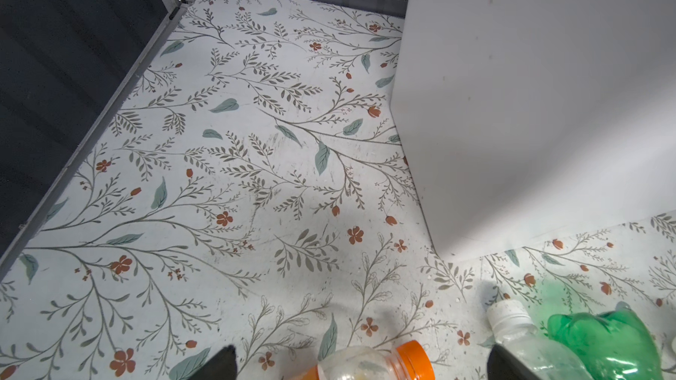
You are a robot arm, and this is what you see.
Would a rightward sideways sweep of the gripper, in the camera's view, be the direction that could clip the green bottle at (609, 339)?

Yes.

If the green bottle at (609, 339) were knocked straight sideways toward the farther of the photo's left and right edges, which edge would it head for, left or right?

Left.

